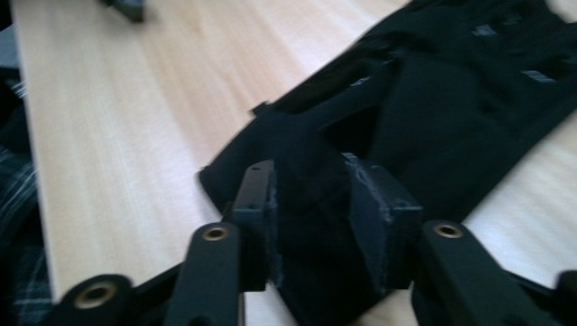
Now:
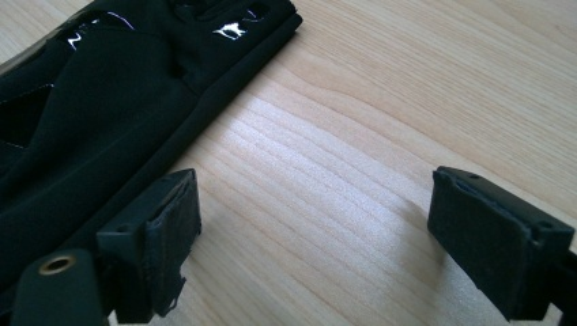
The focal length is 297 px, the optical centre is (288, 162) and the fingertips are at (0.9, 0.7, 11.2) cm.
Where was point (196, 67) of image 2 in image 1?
[507, 104]
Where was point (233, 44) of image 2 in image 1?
[545, 87]
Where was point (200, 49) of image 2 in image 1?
[513, 85]
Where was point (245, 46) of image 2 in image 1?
[558, 92]
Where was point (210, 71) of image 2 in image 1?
[526, 111]
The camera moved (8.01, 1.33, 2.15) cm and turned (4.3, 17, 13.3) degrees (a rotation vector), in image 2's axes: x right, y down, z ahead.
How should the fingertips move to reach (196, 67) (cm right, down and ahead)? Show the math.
Same point in image 1: (507, 104)
Lens distortion: small
Without the rotation = (507, 104) rotated by (-4.3, -17, -13.3) degrees = (378, 101)
Parallax in x = 378 - 196 = 182 px
Pixels from centre = 378 - 288 = 90 px
Depth = (focal length × move right - pixels from centre × move ahead) / parallax = (297 × 8.01 - 90 × 2.15) / 182 = (2378.97 - 193.5) / 182 = 2185.47 / 182 = 12.0 cm
Right of the camera = (x - centre x) × depth / focal length = (196 - 288) × 12.0 / 297 = -3.7 cm
Down from the camera = (y - centre y) × depth / focal length = (67 - 162) × 12.0 / 297 = -3.8 cm
From the fingertips = (right, down, depth) - fingertips = (-3.7, -3.8, 12.0) - (0.9, 0.7, 11.2) = (-4.6, -4.5, 0.8) cm
Between the fingers? no
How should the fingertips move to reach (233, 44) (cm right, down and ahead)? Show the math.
Same point in image 1: (545, 87)
Lens distortion: small
Without the rotation = (545, 87) rotated by (-4.3, -17, -13.3) degrees = (401, 83)
Parallax in x = 401 - 233 = 168 px
Pixels from centre = 401 - 288 = 113 px
Depth = (focal length × move right - pixels from centre × move ahead) / parallax = (297 × 8.01 - 113 × 2.15) / 168 = (2378.97 - 242.95) / 168 = 2136.02 / 168 = 12.7 cm
Right of the camera = (x - centre x) × depth / focal length = (233 - 288) × 12.7 / 297 = -2.4 cm
Down from the camera = (y - centre y) × depth / focal length = (44 - 162) × 12.7 / 297 = -5.0 cm
From the fingertips = (right, down, depth) - fingertips = (-2.4, -5.0, 12.7) - (0.9, 0.7, 11.2) = (-3.3, -5.7, 1.5) cm
Between the fingers? no
